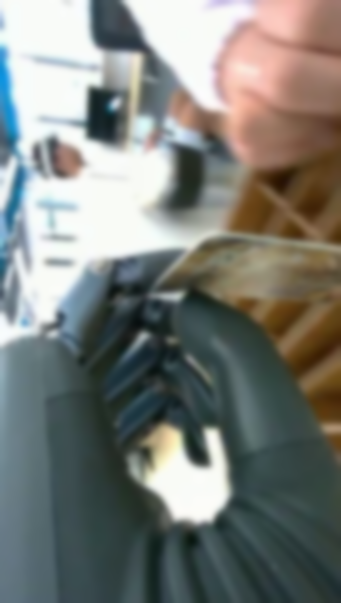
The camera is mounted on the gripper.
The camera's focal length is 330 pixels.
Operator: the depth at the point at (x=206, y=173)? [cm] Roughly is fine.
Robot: 38cm.
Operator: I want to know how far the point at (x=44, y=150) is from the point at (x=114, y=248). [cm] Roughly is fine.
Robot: 132cm.
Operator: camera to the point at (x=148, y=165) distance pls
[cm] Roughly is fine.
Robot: 43cm.
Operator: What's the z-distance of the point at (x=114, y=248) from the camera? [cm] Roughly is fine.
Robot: 42cm.
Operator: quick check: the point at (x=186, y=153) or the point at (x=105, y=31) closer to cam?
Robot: The point at (x=186, y=153).
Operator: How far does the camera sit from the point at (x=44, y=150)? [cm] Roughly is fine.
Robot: 146cm.
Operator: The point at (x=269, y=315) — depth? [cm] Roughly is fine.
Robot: 24cm.
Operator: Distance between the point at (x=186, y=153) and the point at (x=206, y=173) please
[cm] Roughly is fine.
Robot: 3cm.
